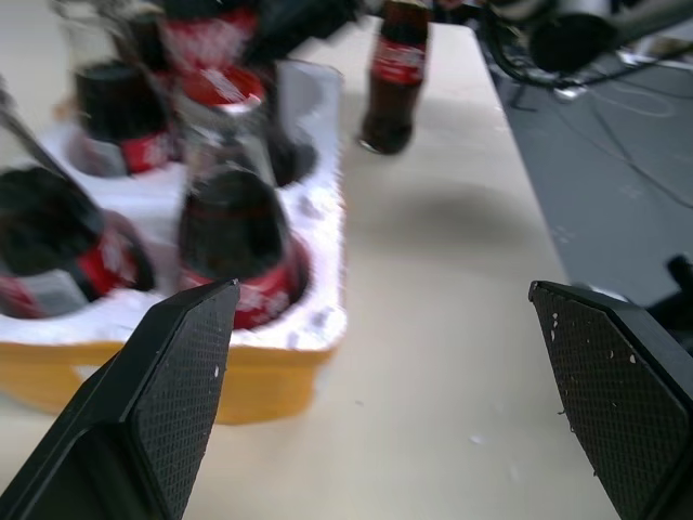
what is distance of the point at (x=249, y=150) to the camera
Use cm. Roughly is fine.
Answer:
14 cm from the camera.
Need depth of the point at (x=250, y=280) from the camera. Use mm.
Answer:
170 mm.
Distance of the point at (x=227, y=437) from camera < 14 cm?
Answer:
No.
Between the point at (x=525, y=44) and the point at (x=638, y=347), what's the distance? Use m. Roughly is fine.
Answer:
It comes to 0.28 m.
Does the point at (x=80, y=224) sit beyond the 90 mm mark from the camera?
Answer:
Yes.
